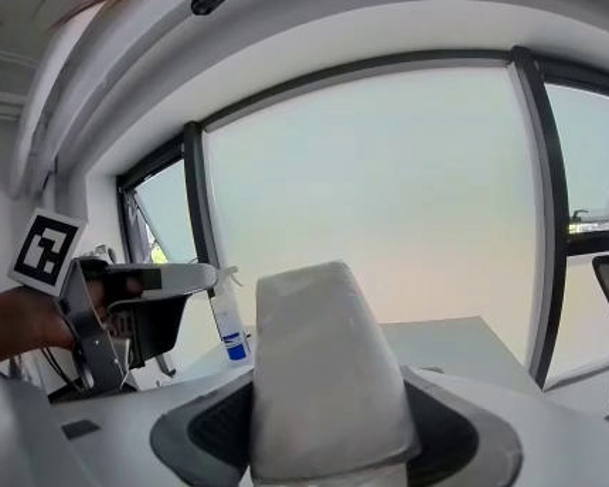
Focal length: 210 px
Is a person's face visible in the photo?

No, no person's face is visible in the photo.

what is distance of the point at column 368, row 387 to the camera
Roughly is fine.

Roughly 65 millimetres.

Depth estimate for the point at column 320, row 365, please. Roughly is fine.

Roughly 76 millimetres.

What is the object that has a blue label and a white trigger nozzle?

It is a spray bottle.

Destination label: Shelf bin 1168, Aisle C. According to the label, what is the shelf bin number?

The shelf bin number is 1168.

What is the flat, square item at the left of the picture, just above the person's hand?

A black-and-white printed marker

